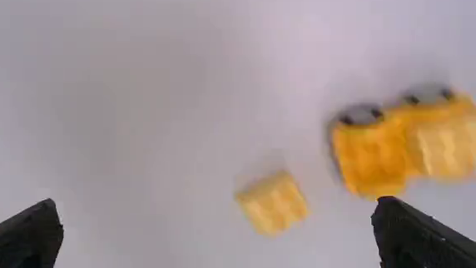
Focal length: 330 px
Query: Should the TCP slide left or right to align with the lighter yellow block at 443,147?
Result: Right
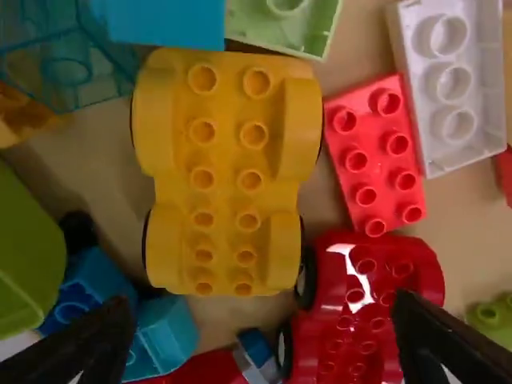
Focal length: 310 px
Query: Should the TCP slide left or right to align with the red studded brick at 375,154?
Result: Right
